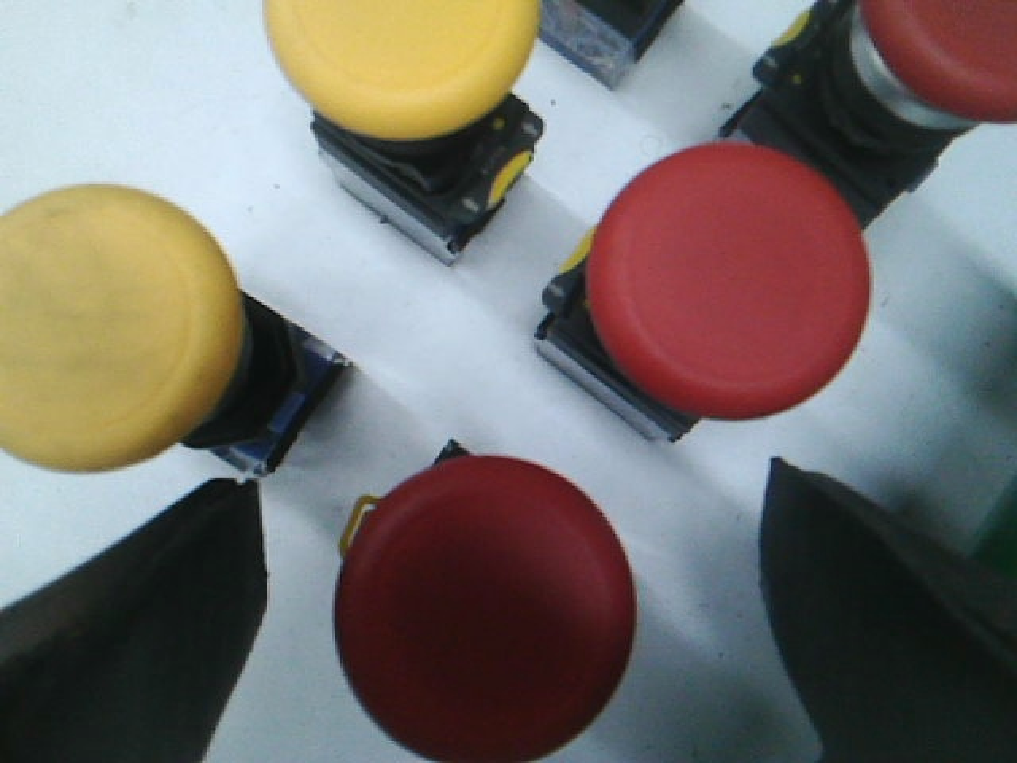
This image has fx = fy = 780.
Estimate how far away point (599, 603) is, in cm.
9.7
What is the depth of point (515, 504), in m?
0.099
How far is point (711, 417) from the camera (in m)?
0.105
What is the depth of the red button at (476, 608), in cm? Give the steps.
Actual size ≈ 3.8 cm
Edges: (336, 608), (636, 608)
Size in pixels = 636 − 336 = 300 px
Depth = focal length × actual size / size in pixels = 780 × 3.8 / 300 = 9.9 cm
